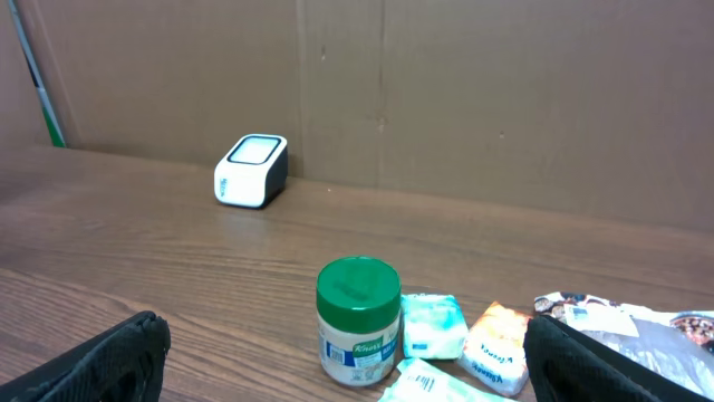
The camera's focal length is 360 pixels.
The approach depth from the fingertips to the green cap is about 0.15 meters.
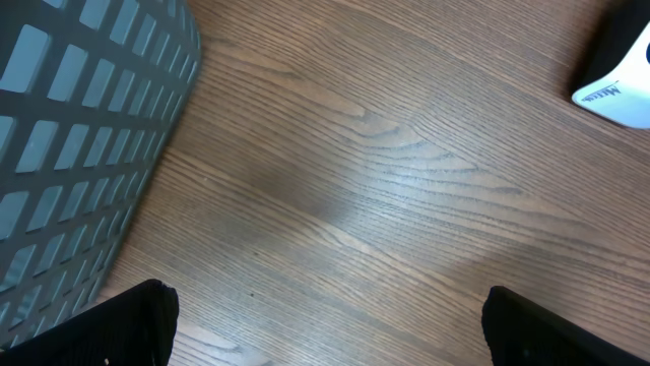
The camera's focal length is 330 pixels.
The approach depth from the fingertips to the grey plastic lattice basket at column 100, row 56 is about 0.11 meters.
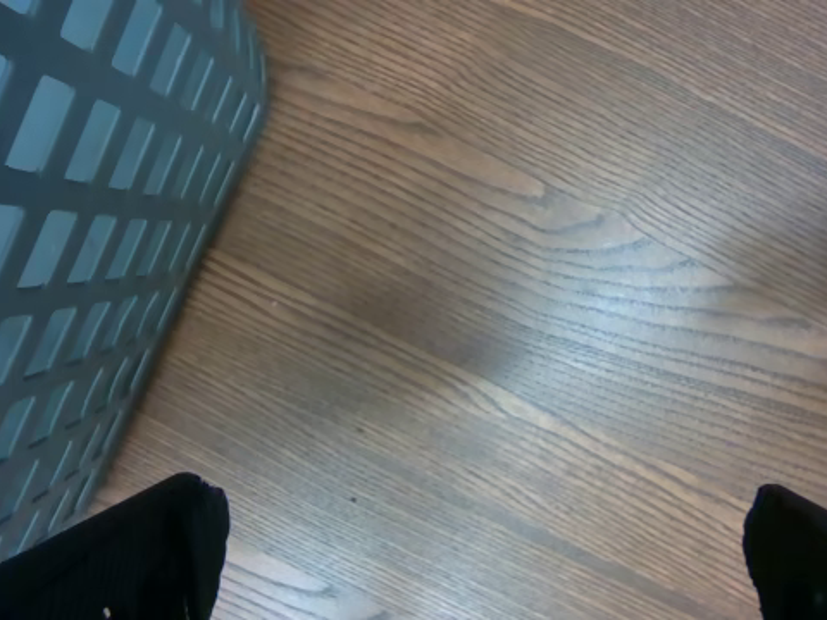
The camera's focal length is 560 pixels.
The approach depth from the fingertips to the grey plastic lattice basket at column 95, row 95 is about 0.11 meters.
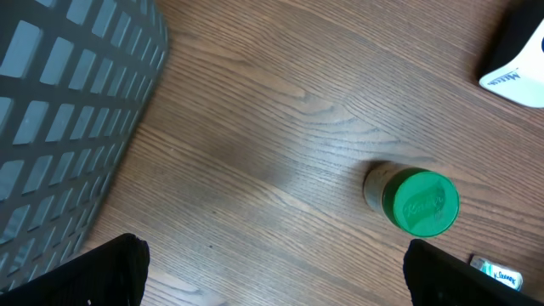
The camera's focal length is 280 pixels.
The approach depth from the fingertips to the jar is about 0.15 meters.
